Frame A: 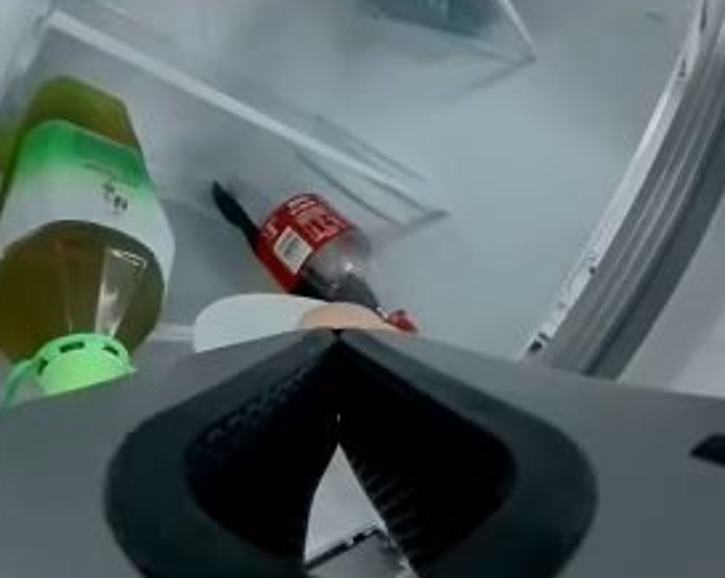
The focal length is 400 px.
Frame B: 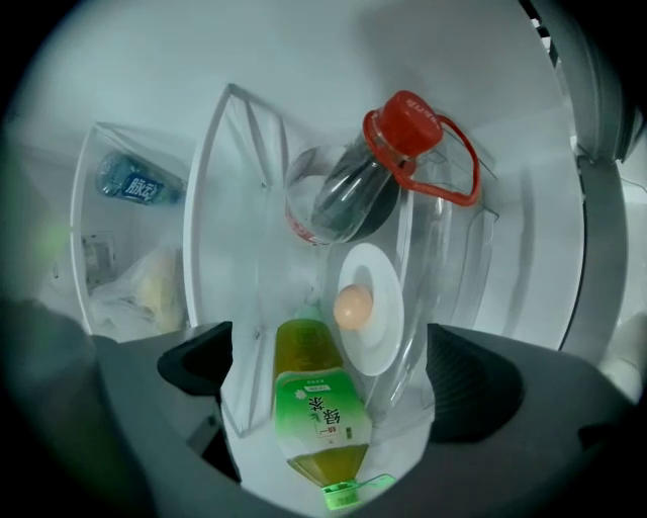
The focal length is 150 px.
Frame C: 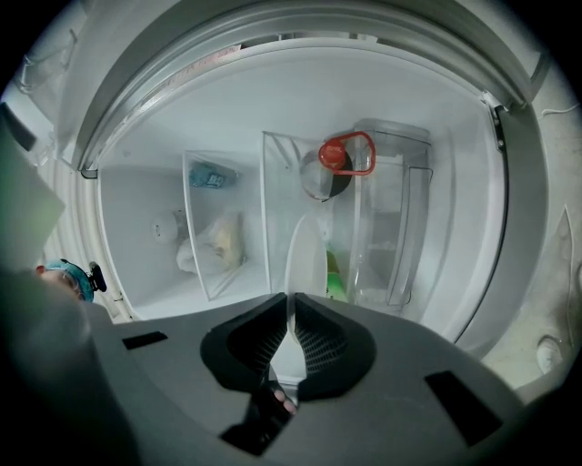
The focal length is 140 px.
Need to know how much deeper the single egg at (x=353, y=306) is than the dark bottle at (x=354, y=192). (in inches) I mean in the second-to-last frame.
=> 2.6
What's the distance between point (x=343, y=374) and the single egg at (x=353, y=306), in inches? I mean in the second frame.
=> 4.2
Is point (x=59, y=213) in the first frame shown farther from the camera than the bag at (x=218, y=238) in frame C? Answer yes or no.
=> No
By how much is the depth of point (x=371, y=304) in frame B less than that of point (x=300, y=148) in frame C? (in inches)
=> 5.7
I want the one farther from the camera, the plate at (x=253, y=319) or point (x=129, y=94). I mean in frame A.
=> point (x=129, y=94)
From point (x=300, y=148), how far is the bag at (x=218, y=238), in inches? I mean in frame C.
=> 16.2
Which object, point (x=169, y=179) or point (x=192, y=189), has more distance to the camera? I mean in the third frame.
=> point (x=192, y=189)
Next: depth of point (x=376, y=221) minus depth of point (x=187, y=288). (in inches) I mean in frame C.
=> -6.9
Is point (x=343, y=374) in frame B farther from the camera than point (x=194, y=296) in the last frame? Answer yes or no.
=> No
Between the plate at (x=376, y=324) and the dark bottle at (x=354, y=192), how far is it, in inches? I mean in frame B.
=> 5.4
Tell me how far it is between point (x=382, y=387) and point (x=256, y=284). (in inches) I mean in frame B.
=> 13.7
